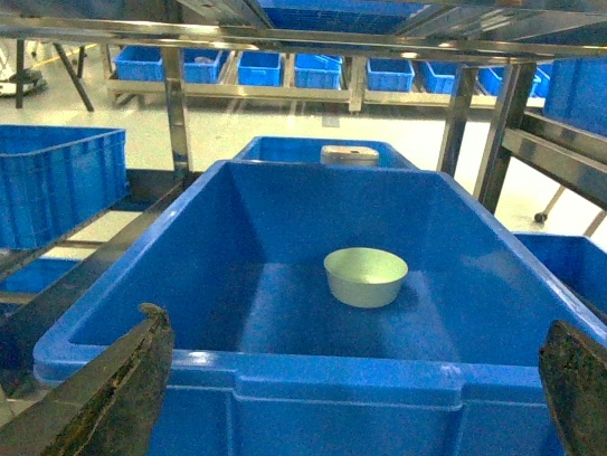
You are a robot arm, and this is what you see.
Give me the range from the camera to the spot at pixel (382, 316). Roughly is fine.

Roughly 61cm.

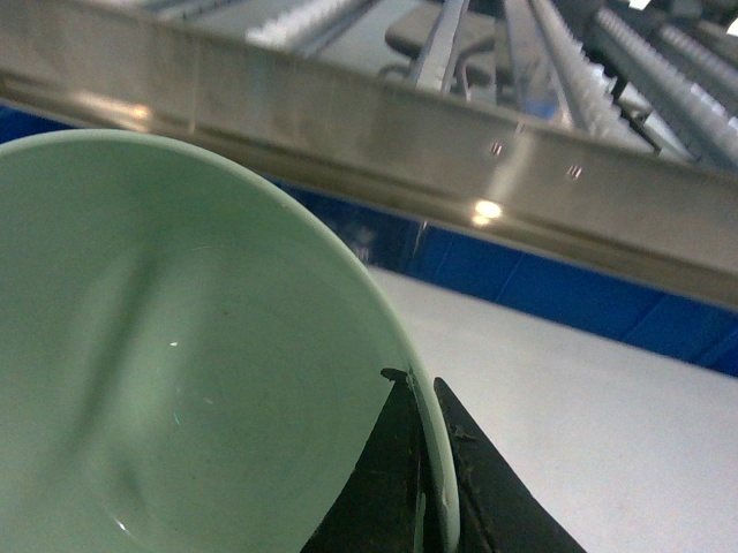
Give me the range from the camera to the spot at pixel (95, 346). Roughly is fine.

Roughly 12cm.

